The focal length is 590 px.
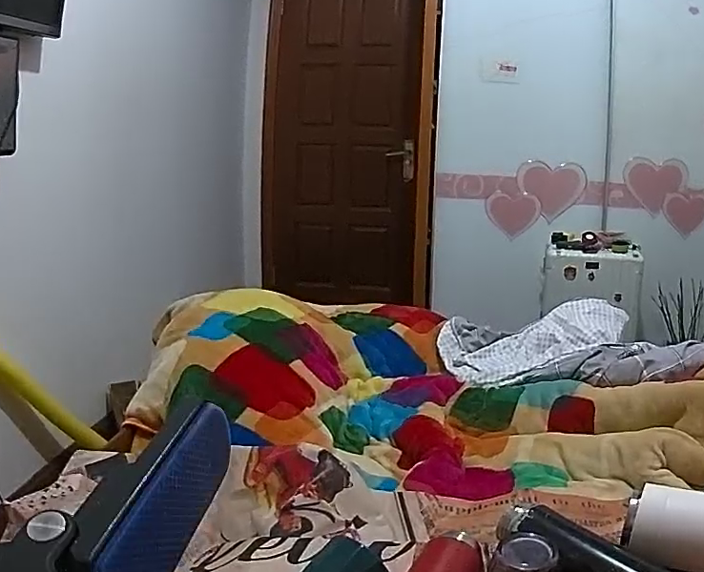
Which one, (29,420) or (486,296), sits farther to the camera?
(486,296)

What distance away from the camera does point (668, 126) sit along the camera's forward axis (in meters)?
2.05

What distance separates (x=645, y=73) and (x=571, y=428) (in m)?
1.75

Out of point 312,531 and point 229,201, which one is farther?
point 229,201

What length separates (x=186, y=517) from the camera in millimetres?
102

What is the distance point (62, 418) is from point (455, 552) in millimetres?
1367

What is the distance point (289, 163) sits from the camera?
10.002 feet

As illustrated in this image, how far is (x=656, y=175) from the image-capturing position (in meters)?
2.11

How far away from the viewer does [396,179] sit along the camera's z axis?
9.631 ft

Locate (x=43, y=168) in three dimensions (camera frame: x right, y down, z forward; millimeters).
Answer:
(-905, -308, 1501)

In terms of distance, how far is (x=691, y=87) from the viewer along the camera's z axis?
6.534 feet

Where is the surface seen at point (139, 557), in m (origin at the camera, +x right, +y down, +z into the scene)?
(-0.037, 0.045, 0.087)

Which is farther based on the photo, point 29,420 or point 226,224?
point 226,224

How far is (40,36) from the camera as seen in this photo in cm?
137.6

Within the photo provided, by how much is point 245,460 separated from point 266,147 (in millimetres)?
2446

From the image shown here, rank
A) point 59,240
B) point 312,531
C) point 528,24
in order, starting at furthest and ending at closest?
point 528,24
point 59,240
point 312,531

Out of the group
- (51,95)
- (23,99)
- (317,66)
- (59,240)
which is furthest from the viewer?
(317,66)

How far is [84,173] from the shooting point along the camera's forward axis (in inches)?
67.15

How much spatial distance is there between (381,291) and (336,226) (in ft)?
1.35

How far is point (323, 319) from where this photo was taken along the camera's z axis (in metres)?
1.26

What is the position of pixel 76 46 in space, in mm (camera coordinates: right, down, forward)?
(-877, -691, 1548)

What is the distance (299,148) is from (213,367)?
7.207ft

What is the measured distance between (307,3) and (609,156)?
1.77 m
